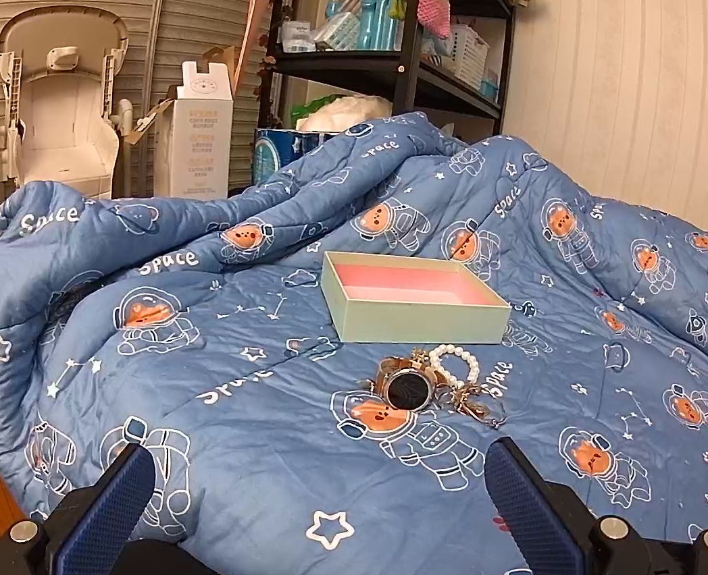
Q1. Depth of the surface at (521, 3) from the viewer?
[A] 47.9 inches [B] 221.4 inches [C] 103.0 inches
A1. [A]

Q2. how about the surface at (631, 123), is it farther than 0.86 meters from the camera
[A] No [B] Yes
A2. [B]

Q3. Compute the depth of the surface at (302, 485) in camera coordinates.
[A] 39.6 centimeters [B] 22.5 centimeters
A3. [B]

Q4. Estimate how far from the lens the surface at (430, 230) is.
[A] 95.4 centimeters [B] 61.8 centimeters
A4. [B]

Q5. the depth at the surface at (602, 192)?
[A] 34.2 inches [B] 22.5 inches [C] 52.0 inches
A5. [C]

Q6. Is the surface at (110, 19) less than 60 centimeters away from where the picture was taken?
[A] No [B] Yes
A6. [A]

